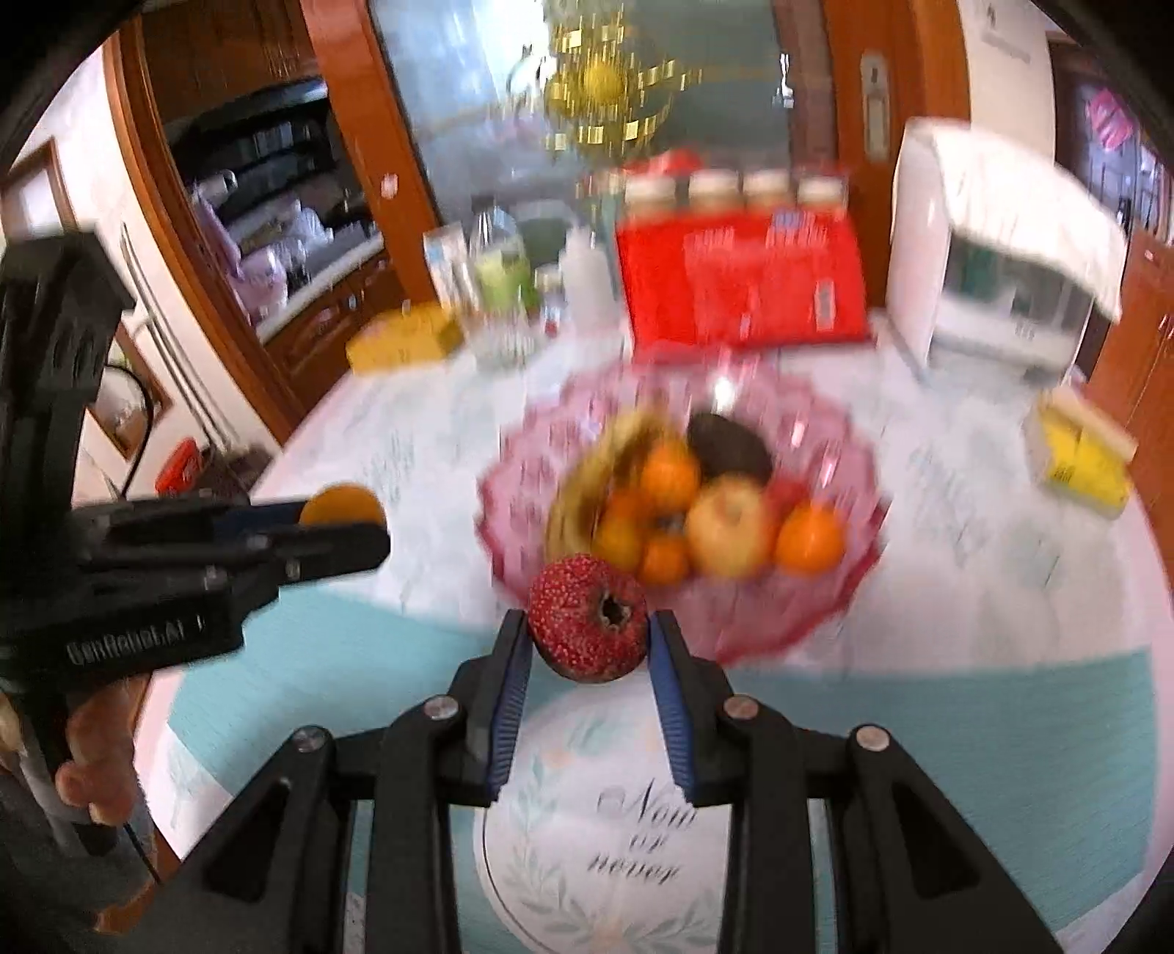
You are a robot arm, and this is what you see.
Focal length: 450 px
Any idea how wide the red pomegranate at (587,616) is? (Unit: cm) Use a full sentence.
The red pomegranate at (587,616) measures 3.1 cm across.
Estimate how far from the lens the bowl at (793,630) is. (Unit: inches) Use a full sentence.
The z-distance from the camera to the bowl at (793,630) is 7.9 in.
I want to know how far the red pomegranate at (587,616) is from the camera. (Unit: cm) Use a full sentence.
The depth of the red pomegranate at (587,616) is 11.0 cm.
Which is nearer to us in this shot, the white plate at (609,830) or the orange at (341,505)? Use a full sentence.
Looking at the white plate at (609,830) and the orange at (341,505), what sits nearer the lens is the orange.
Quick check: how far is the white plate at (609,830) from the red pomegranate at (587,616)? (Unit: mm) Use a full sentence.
The vector from the white plate at (609,830) to the red pomegranate at (587,616) has a length of 190 mm.
